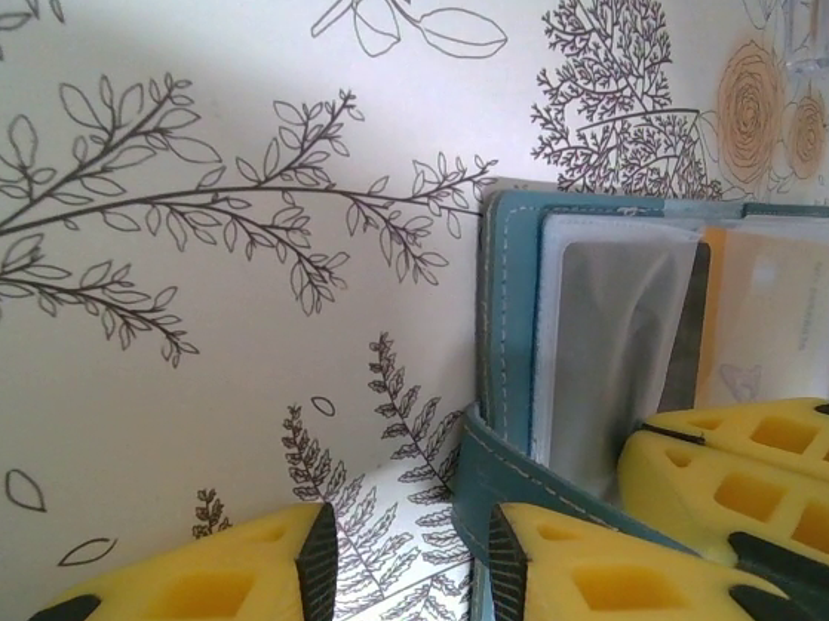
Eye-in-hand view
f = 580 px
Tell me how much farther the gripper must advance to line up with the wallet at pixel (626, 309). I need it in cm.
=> 5.5cm.
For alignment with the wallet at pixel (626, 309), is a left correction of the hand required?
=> No.
